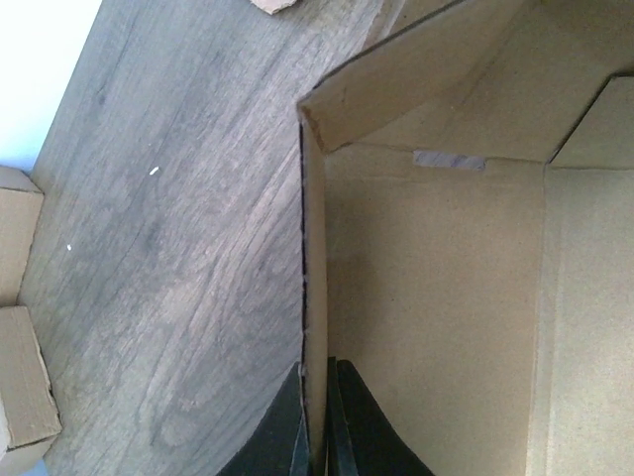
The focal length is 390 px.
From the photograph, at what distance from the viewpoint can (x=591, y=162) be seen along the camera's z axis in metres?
0.17

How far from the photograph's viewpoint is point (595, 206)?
0.17 meters

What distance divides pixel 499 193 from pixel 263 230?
17.2 cm

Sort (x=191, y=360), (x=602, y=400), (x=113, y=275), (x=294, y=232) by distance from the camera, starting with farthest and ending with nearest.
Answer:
(x=113, y=275), (x=191, y=360), (x=294, y=232), (x=602, y=400)

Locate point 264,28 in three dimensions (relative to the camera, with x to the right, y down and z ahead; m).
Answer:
(-0.045, -0.168, 0.303)

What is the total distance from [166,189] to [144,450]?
0.24 m

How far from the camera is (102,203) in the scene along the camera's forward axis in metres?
0.42

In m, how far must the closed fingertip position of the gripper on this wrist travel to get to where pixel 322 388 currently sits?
0.02

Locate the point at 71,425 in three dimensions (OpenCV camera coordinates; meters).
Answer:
(-0.283, 0.209, 0.436)

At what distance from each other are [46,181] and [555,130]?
58.2 cm

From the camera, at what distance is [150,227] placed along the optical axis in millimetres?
373

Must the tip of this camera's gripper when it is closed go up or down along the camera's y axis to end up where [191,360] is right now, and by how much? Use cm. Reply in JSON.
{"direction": "down", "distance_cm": 6.6}

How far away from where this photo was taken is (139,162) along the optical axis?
389mm

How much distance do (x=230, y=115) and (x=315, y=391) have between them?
0.29m

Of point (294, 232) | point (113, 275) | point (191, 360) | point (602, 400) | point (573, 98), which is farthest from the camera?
point (113, 275)

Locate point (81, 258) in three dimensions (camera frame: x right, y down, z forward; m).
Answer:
(-0.277, 0.019, 0.445)

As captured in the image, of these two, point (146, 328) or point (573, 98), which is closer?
point (573, 98)

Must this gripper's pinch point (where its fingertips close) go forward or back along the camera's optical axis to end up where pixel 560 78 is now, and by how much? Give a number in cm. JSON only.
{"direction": "forward", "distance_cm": 2.5}

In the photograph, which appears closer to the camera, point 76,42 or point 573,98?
point 573,98

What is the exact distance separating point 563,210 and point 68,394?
520mm

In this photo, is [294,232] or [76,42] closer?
[294,232]

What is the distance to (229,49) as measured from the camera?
32.4cm

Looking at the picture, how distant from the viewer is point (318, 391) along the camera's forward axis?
0.07m

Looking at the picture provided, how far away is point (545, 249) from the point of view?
0.18 meters

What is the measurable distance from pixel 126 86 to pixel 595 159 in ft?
1.41

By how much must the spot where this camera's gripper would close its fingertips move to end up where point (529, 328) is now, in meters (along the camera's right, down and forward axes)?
(0.094, 0.005, 0.080)

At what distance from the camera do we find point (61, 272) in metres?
0.47
